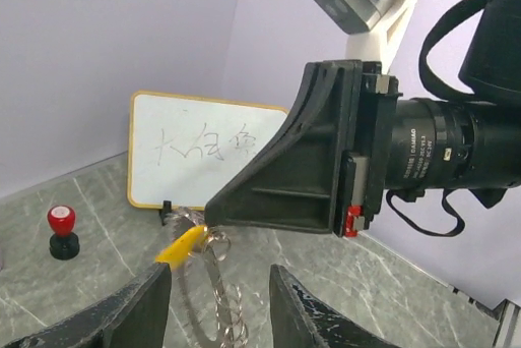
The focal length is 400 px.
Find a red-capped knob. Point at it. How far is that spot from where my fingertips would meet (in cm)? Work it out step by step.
Where the fingertips would meet: pixel (239, 275), depth ≈ 14.9 cm
Red-capped knob: pixel (61, 217), depth ≈ 53.0 cm
Ahead = object depth - fingertip depth = 53.0 - 14.9 = 38.1 cm
Right of the fingertips ≈ -23.4 cm
Down from the fingertips ≈ -3.0 cm
Distance = sqrt(ahead^2 + right^2 + down^2) = sqrt(38.1^2 + (-23.4)^2 + (-3.0)^2) = 44.8 cm
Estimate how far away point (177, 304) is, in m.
0.555
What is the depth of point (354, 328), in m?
0.087
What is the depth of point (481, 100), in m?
0.237
